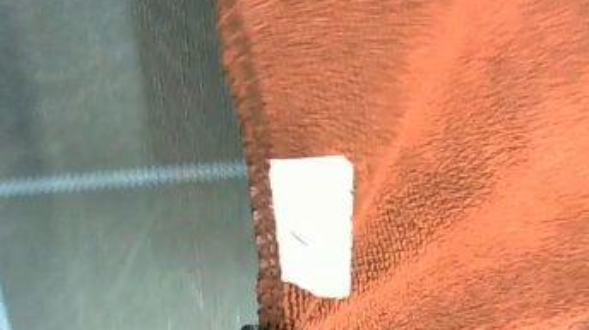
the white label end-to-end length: 32 mm
